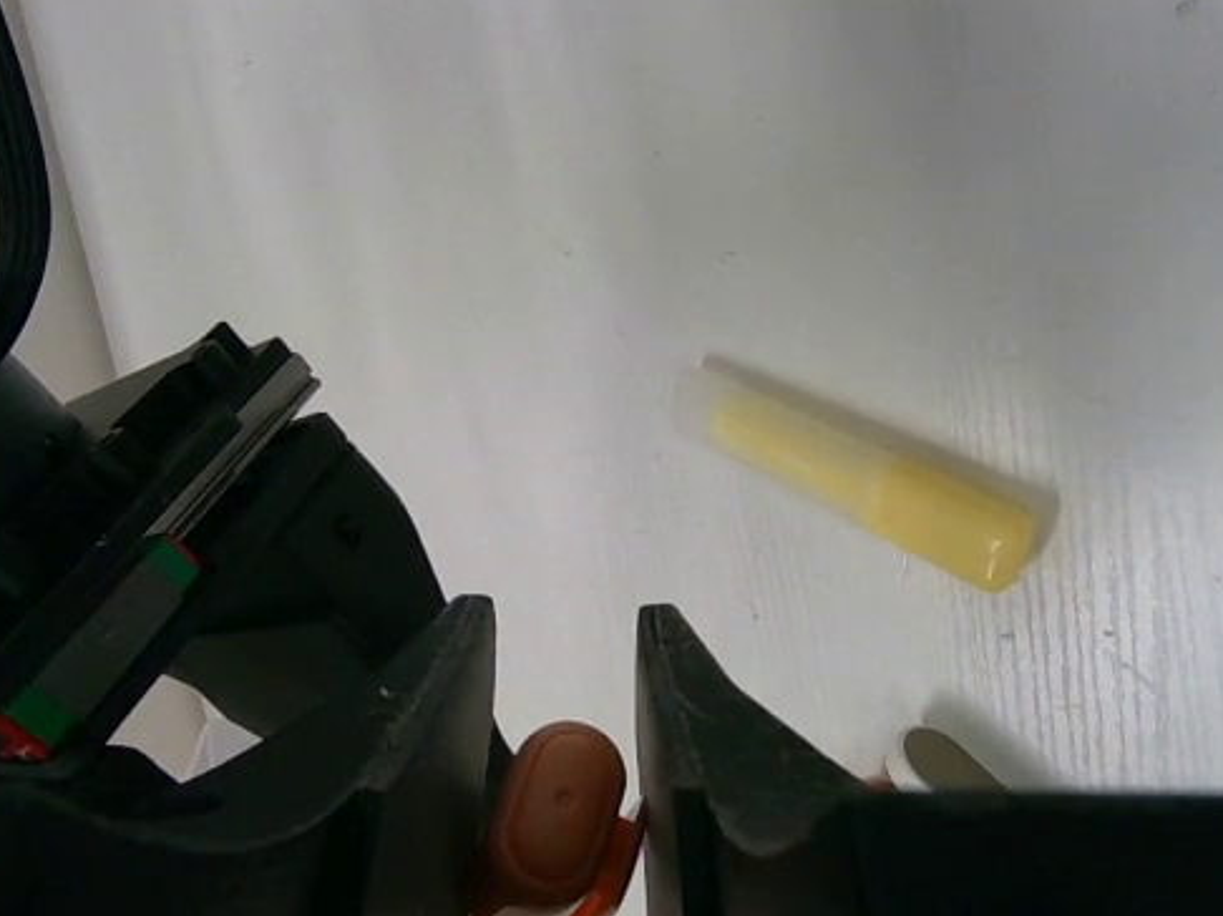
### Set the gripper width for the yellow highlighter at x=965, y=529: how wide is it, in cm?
2.3 cm

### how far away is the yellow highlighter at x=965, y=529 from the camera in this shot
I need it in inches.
10.0 in

